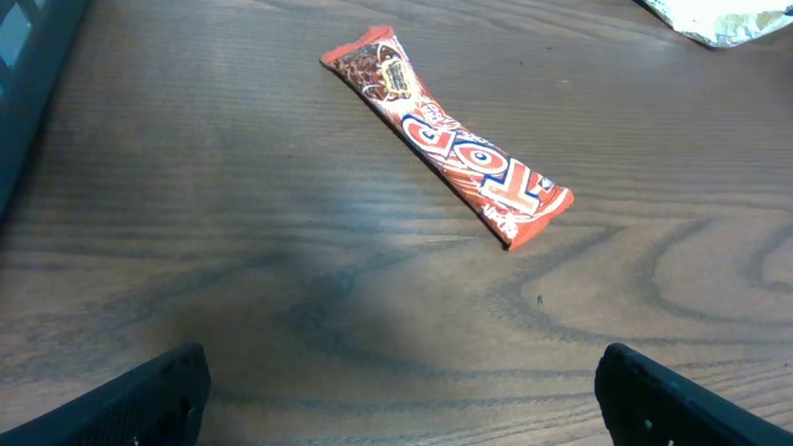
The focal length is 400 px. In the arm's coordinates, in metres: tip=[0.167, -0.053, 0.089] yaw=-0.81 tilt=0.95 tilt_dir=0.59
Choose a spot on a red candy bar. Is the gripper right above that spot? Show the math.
Red candy bar: at (516, 197)
Where the gripper would land: (342, 395)
Offset right in the image ≈ 0.089 m
Offset up in the image ≈ 0.106 m
Image right, in the arm's axes = (cos(yaw), sin(yaw)) = (cos(-0.81), sin(-0.81)) = (0.689, -0.724)
Image up, in the arm's axes = (-sin(yaw), cos(yaw)) = (0.724, 0.689)
Move = offset right * image right + offset up * image up = 0.089 * (0.689, -0.724) + 0.106 * (0.724, 0.689) = (0.138, 0.009) m
Target = tip + move = (0.167, -0.053) + (0.138, 0.009) = (0.305, -0.044) m
Distance to move = sqrt(0.138^2 + 0.009^2) = 0.138 m
Lined up (within 0.02 m)? 0.138 >= 0.02, so no
